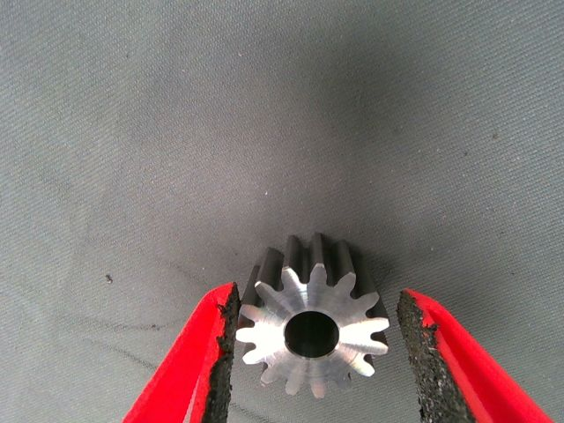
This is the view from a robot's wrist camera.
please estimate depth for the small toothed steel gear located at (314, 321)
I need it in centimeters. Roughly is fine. about 10 cm
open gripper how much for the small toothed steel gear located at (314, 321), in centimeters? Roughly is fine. about 4 cm
